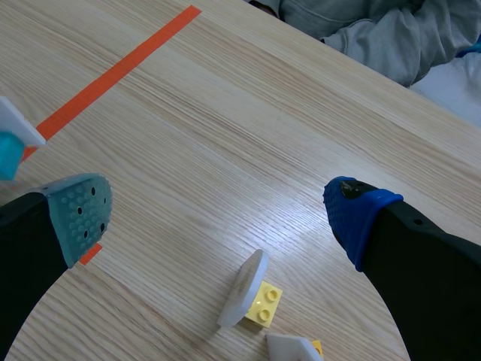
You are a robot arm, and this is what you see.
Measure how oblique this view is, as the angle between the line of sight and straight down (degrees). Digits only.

26

